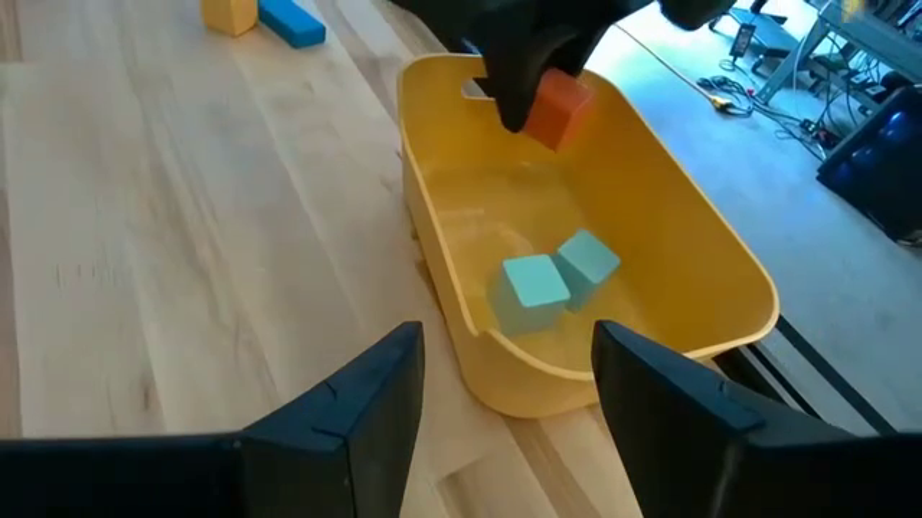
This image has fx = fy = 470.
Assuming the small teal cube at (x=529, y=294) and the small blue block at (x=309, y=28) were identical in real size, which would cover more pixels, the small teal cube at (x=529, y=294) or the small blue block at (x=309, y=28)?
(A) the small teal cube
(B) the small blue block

(A)

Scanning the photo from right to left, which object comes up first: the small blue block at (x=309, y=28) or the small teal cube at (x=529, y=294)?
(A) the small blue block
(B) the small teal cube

(B)

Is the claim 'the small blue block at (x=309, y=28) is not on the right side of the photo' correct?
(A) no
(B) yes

(B)

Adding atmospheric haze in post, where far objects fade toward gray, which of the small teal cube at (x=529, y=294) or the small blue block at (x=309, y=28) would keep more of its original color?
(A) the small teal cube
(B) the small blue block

(A)

